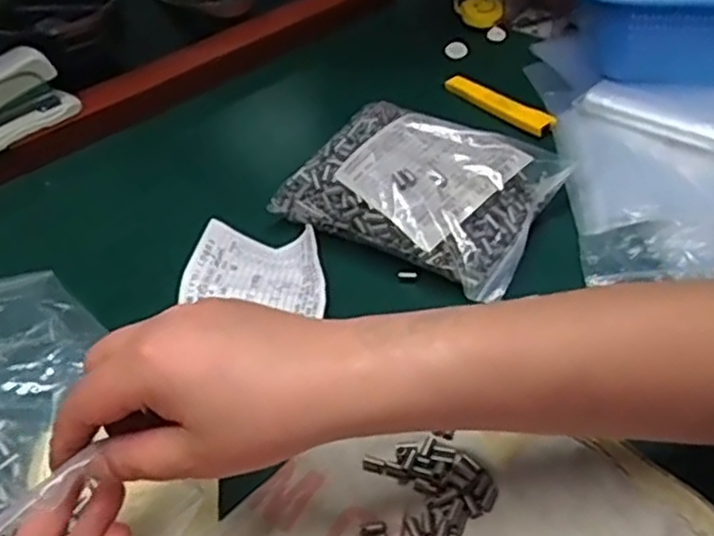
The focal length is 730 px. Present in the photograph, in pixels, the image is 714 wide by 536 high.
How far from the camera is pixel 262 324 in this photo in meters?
0.302

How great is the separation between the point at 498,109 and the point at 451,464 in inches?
13.29

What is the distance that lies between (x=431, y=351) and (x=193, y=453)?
102 mm

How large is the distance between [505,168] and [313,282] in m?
0.152

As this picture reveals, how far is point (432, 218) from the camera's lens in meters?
0.471

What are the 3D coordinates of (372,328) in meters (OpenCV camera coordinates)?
(0.007, 0.025, 0.300)

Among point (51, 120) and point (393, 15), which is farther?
point (393, 15)

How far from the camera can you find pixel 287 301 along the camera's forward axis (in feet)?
1.530

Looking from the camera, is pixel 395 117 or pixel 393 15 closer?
pixel 395 117

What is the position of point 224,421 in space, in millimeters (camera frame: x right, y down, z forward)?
(-50, 60, 286)

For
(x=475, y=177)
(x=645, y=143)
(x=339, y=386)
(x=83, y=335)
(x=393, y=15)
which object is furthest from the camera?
(x=393, y=15)

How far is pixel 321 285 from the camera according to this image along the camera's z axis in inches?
18.76

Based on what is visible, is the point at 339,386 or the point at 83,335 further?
the point at 83,335

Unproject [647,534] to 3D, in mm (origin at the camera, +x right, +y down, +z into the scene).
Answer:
(142, 131, 338)

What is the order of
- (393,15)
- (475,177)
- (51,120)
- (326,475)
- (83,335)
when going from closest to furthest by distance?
(326,475)
(83,335)
(475,177)
(51,120)
(393,15)

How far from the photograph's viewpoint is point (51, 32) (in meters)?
0.671

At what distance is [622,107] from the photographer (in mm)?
556

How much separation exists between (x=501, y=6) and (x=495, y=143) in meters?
0.271

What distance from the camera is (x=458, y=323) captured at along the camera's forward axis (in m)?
0.295

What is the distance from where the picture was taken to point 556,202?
0.531m

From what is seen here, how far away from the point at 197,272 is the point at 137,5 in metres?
0.371

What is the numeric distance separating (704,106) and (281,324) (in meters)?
0.399

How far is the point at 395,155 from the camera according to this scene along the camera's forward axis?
50.0 cm
